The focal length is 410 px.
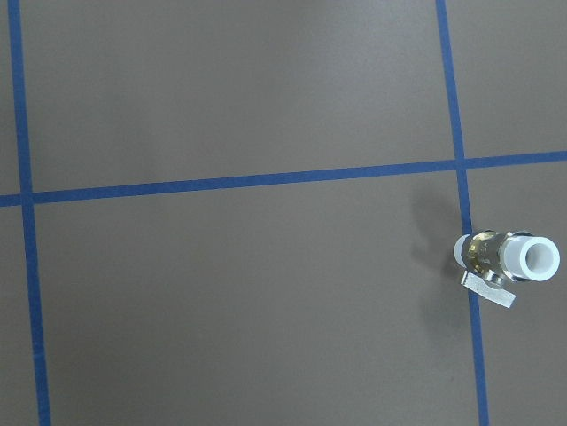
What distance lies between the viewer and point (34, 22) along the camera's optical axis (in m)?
0.366

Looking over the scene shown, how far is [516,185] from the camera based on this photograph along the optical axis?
404mm

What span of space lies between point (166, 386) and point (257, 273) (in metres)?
0.128

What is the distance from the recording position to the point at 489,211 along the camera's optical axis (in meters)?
0.401

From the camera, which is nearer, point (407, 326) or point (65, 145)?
point (65, 145)

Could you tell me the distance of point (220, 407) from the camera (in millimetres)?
372

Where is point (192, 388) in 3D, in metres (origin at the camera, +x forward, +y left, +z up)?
(0.370, 0.082, -0.156)

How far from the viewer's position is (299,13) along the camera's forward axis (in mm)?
389

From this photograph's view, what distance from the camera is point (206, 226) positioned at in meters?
0.375

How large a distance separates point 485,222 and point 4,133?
451 mm

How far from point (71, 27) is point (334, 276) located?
0.329 metres

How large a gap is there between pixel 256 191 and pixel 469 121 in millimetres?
220

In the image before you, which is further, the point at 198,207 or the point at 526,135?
the point at 526,135

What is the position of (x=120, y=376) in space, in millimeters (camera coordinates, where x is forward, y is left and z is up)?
(364, 144, -143)

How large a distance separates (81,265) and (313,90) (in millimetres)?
265

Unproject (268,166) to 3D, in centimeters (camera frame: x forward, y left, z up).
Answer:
(38.2, 1.4, 4.5)

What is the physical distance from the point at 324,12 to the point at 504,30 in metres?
0.182

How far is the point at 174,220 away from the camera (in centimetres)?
37.3

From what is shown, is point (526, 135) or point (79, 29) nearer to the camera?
point (79, 29)

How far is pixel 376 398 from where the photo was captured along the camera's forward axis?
15.15 inches

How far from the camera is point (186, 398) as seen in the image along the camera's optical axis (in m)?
0.369
